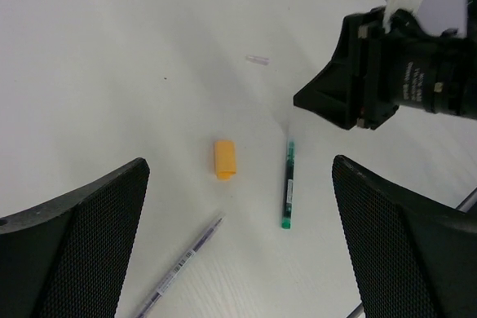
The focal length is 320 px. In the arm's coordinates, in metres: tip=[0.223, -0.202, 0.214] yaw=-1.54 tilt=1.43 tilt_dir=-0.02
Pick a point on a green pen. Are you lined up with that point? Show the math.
Green pen: pixel (289, 162)
Going straight down, the gripper lands at: (166, 243)
Gap right in the image: about 0.141 m
Gap up in the image: about 0.107 m
Image right, in the arm's axes = (cos(yaw), sin(yaw)) = (cos(-1.54), sin(-1.54)) = (0.031, -1.000)
Image up, in the arm's axes = (-sin(yaw), cos(yaw)) = (1.000, 0.031)
Move = gap right * image right + gap up * image up = 0.141 * (0.031, -1.000) + 0.107 * (1.000, 0.031) = (0.111, -0.138) m
Goal = tip + move = (0.223, -0.202) + (0.111, -0.138) = (0.334, -0.340) m
Length of the move = sqrt(0.111^2 + (-0.138)^2) = 0.177 m
Lined up (within 0.02 m)? 0.177 >= 0.02, so no
